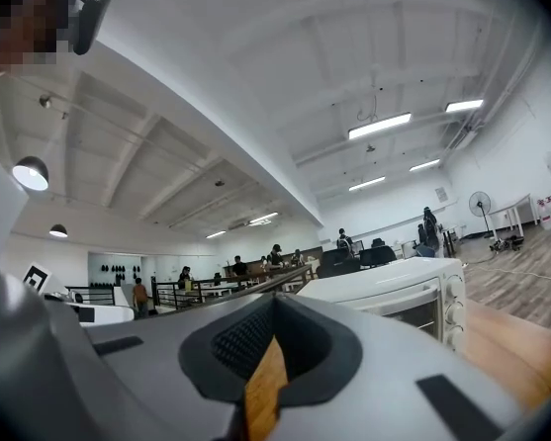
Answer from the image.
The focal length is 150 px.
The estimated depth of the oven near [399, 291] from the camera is 0.25 metres.
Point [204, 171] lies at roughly 3.26 metres from the camera.
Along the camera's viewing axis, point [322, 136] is 3.03 metres out.
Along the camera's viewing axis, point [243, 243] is 5.74 metres out.
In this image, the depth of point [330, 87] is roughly 1.93 metres.
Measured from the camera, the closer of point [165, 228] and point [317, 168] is point [317, 168].
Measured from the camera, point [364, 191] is 4.82 metres away.
